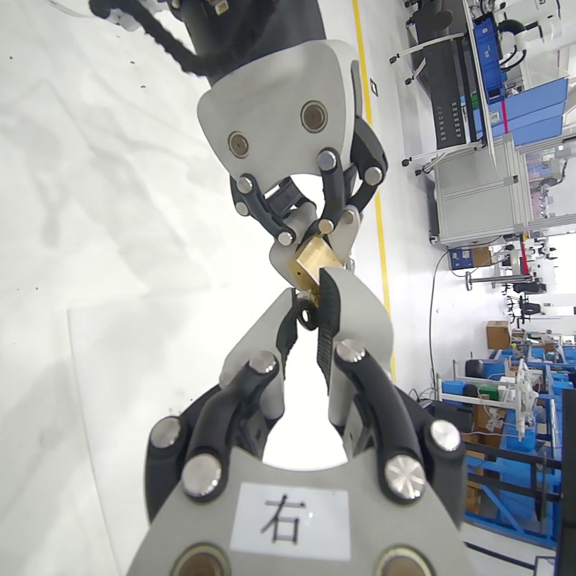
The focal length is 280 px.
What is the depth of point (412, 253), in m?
2.761
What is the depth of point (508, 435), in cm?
233.0
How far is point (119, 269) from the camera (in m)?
0.229
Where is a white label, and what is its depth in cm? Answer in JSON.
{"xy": [263, 514], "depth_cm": 5.1}
